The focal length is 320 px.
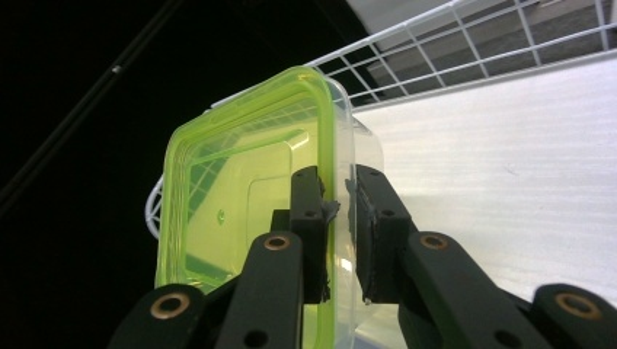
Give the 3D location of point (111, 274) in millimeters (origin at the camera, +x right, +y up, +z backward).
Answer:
(-643, -328, -1028)

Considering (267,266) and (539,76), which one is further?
(539,76)

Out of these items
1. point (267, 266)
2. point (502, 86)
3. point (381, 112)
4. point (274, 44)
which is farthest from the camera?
point (274, 44)

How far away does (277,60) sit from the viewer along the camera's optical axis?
140.9cm

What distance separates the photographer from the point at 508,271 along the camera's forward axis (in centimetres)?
12.0

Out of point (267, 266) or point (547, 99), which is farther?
point (547, 99)

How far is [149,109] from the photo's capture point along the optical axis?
3.563 feet

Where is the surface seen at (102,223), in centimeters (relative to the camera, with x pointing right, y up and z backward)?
(-65.8, -15.7, -100.7)

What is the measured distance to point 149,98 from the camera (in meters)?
1.08

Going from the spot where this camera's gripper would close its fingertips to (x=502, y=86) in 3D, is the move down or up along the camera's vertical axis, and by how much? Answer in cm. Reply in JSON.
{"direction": "up", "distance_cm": 5.4}

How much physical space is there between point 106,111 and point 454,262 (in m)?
1.18

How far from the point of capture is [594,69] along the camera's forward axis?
0.462 feet

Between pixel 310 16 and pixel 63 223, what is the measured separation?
43.69 inches

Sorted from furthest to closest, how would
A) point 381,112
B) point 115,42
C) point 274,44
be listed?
point 274,44, point 115,42, point 381,112

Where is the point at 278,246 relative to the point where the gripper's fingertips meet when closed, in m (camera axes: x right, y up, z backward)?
(-0.016, -0.011, 0.037)

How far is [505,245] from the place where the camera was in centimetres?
12.6

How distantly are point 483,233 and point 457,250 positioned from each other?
0.08 m

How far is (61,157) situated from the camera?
93.2 centimetres

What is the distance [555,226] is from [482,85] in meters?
0.09

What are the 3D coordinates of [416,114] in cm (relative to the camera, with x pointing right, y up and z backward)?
(7.0, 3.9, -20.3)

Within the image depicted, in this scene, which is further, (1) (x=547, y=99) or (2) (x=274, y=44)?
(2) (x=274, y=44)

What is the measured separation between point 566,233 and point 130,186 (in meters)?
1.17

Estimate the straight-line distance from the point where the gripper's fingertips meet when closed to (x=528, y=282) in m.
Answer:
0.08

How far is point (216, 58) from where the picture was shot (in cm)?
122.7

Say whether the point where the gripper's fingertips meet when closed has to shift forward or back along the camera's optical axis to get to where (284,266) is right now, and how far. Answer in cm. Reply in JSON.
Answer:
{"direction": "back", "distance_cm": 4.7}

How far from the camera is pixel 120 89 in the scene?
40.39 inches

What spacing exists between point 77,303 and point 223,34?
105.9 cm
